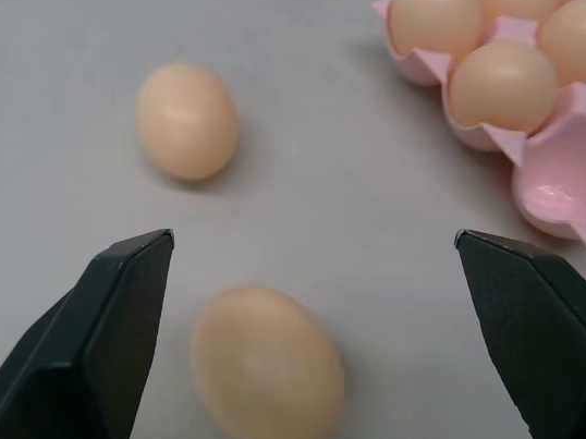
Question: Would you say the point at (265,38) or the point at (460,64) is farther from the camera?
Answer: point at (265,38)

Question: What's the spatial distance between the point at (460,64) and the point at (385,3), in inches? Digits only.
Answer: 1.9

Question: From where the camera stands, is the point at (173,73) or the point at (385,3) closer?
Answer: point at (173,73)

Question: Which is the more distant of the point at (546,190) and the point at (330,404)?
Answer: point at (546,190)

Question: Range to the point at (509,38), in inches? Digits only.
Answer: 7.2

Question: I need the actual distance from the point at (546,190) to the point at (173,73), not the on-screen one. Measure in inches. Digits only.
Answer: 6.1

